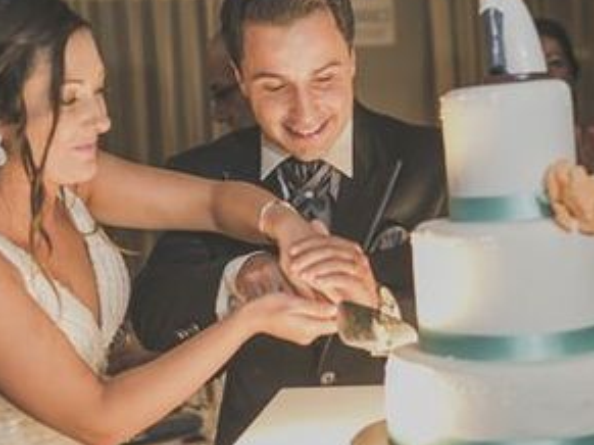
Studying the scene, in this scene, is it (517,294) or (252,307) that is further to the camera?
(252,307)

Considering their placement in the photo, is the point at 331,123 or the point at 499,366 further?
the point at 331,123

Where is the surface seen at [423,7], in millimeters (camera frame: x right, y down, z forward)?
(751, -1277, 8390)

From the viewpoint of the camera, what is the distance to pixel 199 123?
771cm

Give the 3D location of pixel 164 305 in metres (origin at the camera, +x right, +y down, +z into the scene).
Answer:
(-0.24, 0.15, 2.55)

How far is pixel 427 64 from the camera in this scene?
8.36 meters

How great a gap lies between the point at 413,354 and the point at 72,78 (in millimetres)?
751

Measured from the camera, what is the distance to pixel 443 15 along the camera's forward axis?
820 centimetres

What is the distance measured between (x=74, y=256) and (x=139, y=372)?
1.59 feet

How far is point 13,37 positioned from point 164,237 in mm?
646

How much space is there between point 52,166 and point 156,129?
5.43 meters

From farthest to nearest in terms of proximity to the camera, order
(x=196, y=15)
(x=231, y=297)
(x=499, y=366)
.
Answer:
(x=196, y=15)
(x=231, y=297)
(x=499, y=366)

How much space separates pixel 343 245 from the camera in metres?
2.10

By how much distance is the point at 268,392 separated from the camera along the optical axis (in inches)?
104

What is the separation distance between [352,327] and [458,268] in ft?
1.26

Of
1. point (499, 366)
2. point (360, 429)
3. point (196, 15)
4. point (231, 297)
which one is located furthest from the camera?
point (196, 15)

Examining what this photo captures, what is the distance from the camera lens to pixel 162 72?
7.59m

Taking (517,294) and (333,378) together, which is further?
(333,378)

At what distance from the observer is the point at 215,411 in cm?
349

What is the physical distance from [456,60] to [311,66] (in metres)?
5.92

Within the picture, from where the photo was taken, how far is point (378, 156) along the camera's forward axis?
8.64ft

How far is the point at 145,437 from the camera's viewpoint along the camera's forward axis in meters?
3.55

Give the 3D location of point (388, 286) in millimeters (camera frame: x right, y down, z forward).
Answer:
(167, 117, 2561)
